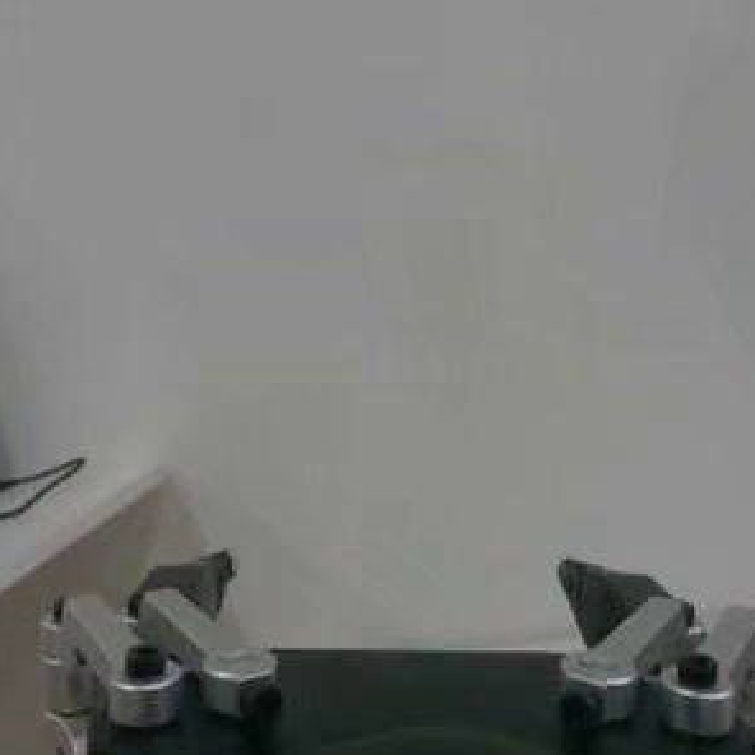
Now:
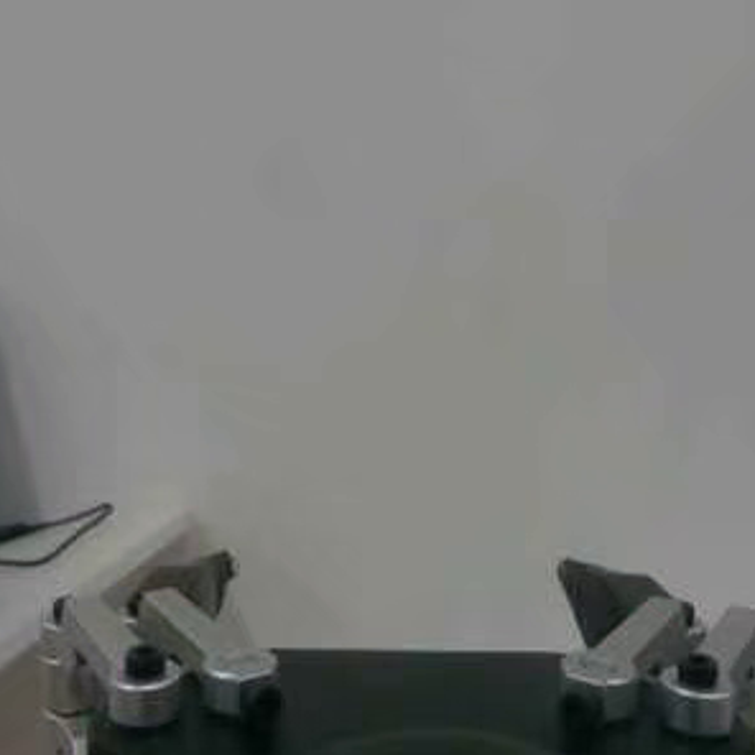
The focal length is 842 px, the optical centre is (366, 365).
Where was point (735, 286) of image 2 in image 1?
[704, 233]
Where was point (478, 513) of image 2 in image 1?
[450, 463]
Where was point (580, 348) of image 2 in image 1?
[550, 296]
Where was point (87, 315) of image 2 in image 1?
[56, 269]
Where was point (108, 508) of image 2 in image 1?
[80, 462]
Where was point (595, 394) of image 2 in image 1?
[565, 342]
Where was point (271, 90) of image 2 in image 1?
[239, 38]
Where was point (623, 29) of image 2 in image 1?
out of view
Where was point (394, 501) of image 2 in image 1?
[366, 451]
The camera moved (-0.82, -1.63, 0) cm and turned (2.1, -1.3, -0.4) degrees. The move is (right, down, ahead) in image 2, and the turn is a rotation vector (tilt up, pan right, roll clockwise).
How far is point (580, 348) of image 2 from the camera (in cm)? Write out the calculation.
In image 1: (550, 296)
Lens distortion: small
With the camera's turn undone = (550, 296) rotated by (-2.1, 1.3, 0.4) degrees = (570, 328)
Parallax in y = 328 - 348 = -20 px
Pixels from centre = 328 - 365 = -37 px
Depth = (focal length * move down - pixels from centre * move ahead) / parallax = (842 * (-1.63) - (-37) * 0) / (-20) = (-1372.46 - 0) / (-20) = -1372.46 / (-20) = 68.6 cm
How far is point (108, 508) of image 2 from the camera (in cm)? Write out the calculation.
In image 1: (80, 462)
Lens distortion: small
With the camera's turn undone = (80, 462) rotated by (-2.1, 1.3, 0.4) degrees = (99, 491)
Parallax in y = 491 - 508 = -17 px
Pixels from centre = 491 - 365 = 126 px
Depth = (focal length * move down - pixels from centre * move ahead) / parallax = (842 * (-1.63) - 126 * 0) / (-17) = (-1372.46 - 0) / (-17) = -1372.46 / (-17) = 80.7 cm
